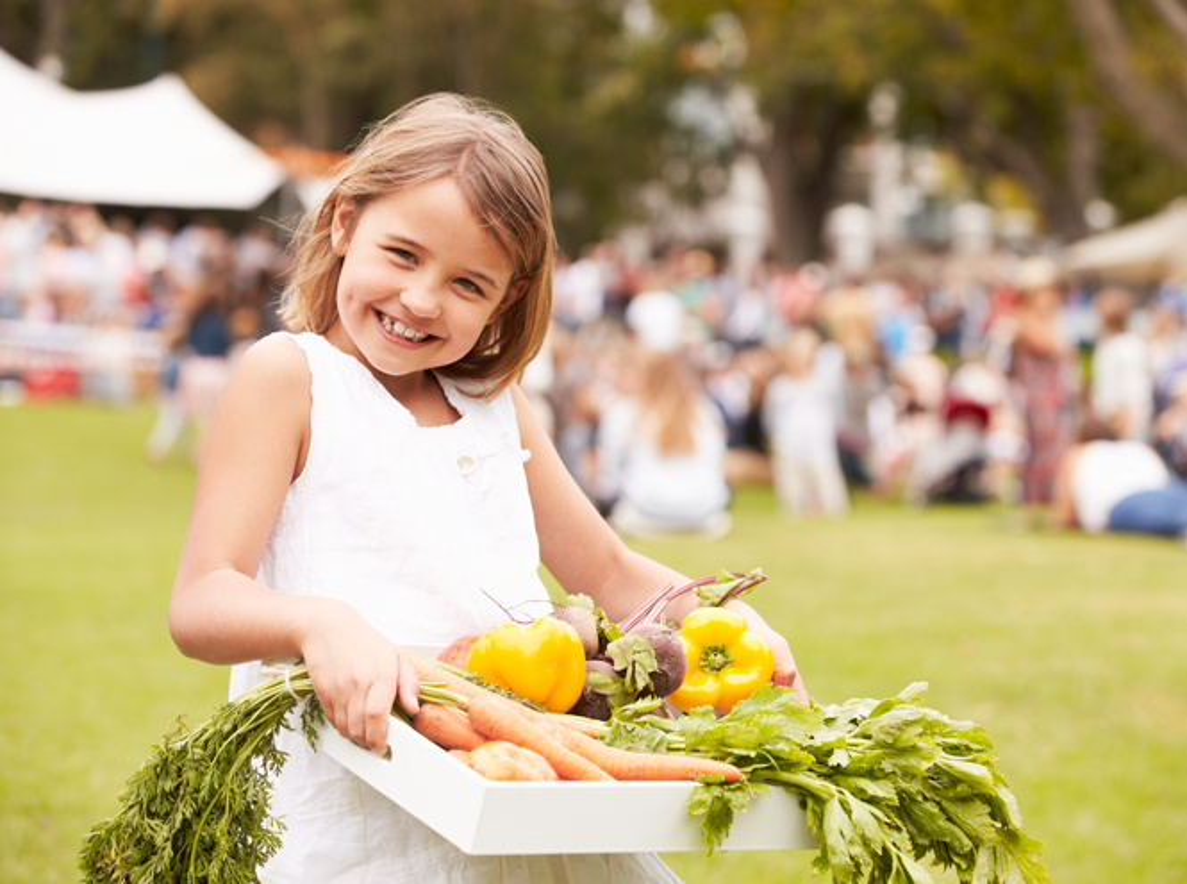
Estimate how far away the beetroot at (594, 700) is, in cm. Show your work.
Endpoints: (602, 659), (589, 717)
Physical span ≈ 4.1 cm
Span in the image = √((602 - 589)² + (717 - 659)²) = 59 px
Focal length ≈ 2680 px
Distance from the camera = focal length × physical span / span in the image = 2680 × 4.1 / 59 = 186.2 cm
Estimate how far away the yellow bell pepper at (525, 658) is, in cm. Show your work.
Endpoints: (473, 644), (581, 694)
Physical span ≈ 7.9 cm
Span in the image = √((581 - 473)² + (694 - 644)²) = 119 px
Distance from the camera = focal length × physical span / span in the image = 2680 × 7.9 / 119 = 177.9 cm
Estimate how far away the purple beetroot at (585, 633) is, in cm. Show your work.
Endpoints: (555, 609), (592, 658)
Physical span ≈ 4.2 cm
Span in the image = √((592 - 555)² + (658 - 609)²) = 61 px
Distance from the camera = focal length × physical span / span in the image = 2680 × 4.2 / 61 = 184.5 cm
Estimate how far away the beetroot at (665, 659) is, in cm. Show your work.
Endpoints: (644, 624), (671, 694)
Physical span ≈ 5.1 cm
Span in the image = √((671 - 644)² + (694 - 624)²) = 75 px
Distance from the camera = focal length × physical span / span in the image = 2680 × 5.1 / 75 = 182.2 cm
